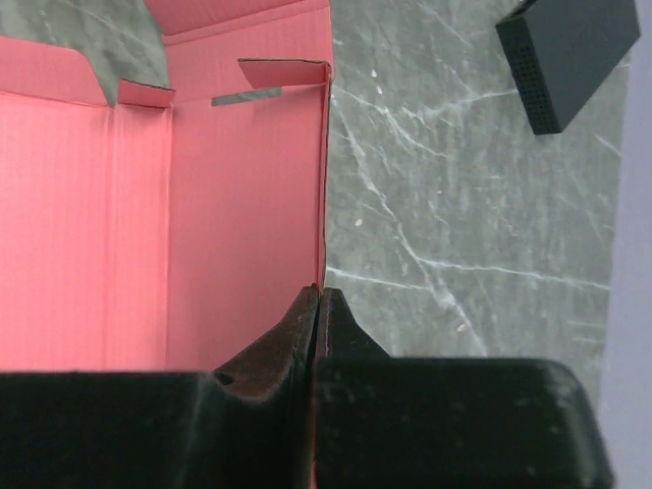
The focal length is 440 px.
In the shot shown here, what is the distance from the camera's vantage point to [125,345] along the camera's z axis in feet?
0.660

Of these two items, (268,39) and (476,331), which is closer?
(268,39)

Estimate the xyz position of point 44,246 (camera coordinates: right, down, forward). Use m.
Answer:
(-0.117, 0.001, 0.186)

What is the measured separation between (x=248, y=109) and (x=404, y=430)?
0.165 metres

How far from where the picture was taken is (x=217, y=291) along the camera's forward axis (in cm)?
18.8

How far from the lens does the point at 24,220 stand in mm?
182

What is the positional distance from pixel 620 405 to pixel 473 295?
0.306m

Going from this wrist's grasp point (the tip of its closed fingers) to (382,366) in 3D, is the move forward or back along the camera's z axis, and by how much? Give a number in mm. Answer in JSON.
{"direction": "back", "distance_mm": 115}

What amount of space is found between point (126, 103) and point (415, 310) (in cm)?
22.8

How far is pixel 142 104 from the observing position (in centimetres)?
19.7

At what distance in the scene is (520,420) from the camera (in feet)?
0.100

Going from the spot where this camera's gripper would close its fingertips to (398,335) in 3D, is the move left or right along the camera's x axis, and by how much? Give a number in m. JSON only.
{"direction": "right", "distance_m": 0.054}

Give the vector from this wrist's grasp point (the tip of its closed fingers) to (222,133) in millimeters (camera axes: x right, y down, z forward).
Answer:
(-42, -64, 36)

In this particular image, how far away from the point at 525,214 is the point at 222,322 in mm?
299

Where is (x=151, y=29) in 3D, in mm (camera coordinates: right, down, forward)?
(-80, -99, 204)

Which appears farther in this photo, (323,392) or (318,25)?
(318,25)

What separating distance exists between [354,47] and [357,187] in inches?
3.32

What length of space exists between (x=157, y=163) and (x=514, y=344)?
0.346 meters

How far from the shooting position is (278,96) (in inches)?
6.66

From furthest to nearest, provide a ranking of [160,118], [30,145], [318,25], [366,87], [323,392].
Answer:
[366,87] → [160,118] → [30,145] → [318,25] → [323,392]

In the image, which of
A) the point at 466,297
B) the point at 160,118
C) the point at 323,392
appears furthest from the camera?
the point at 466,297

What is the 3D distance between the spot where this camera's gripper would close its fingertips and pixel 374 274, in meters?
0.152

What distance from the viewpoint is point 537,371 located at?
1.31 inches

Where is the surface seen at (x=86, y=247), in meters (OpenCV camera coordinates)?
(-0.103, 0.001, 0.193)

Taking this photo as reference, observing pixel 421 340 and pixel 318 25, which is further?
pixel 421 340

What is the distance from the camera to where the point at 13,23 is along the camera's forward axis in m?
0.178

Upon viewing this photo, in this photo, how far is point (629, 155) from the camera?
464mm
